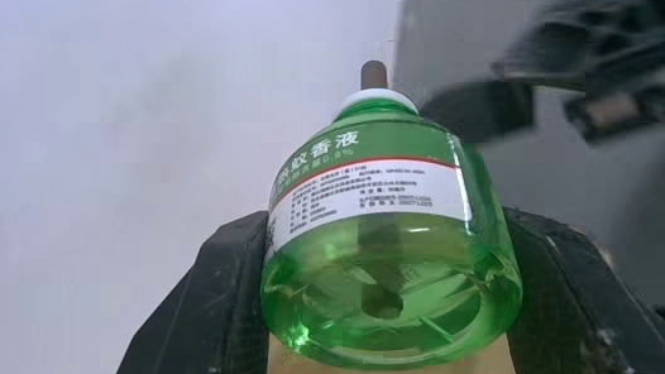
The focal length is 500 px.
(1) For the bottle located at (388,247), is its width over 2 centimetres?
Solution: Yes.
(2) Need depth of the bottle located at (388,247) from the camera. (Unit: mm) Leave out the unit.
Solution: 69
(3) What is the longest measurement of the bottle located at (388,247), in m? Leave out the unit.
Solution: 0.06
